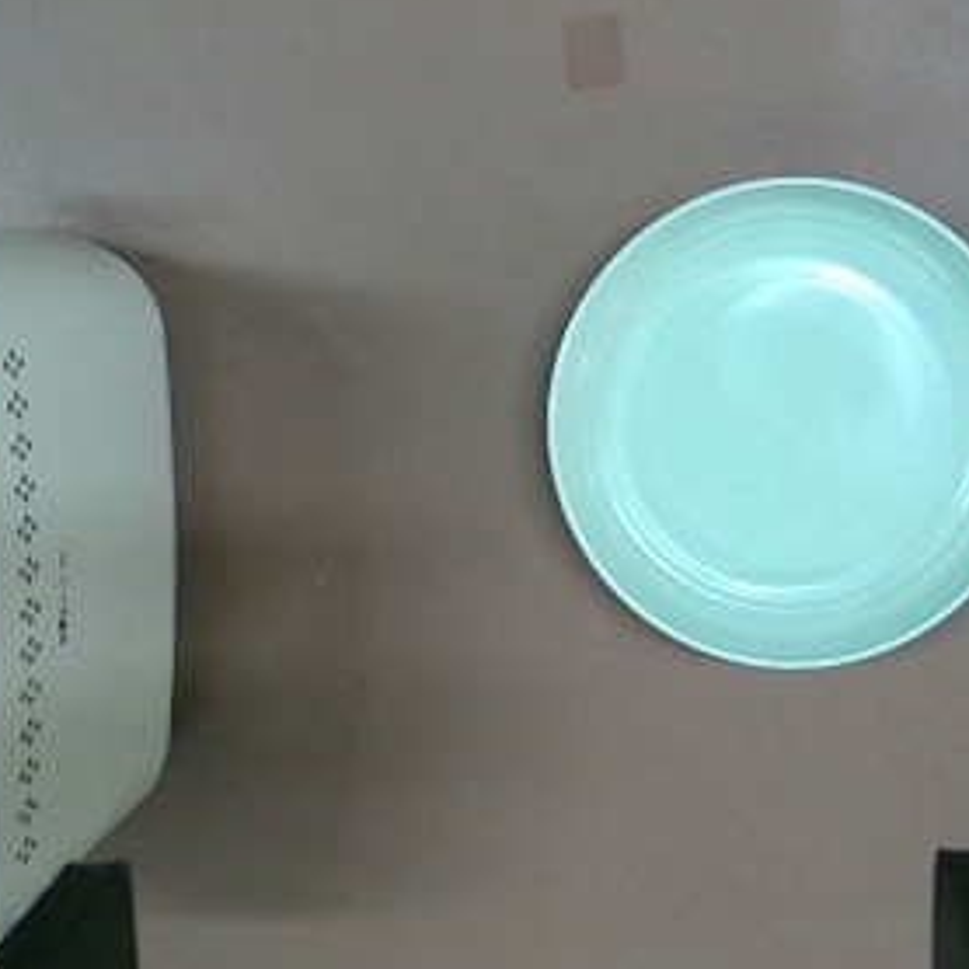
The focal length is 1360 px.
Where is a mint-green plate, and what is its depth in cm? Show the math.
Pixel: (799, 395)
Edge pixels: (794, 179), (794, 667)
Apparent size = 667 - 179 = 488 px
Real size ~ 19.8 cm
Distance from the camera = focal length * real size / apparent size = 1360 * 19.8 / 488 = 55.2 cm
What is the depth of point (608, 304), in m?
0.546
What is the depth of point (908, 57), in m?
0.558
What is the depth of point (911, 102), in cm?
55.9
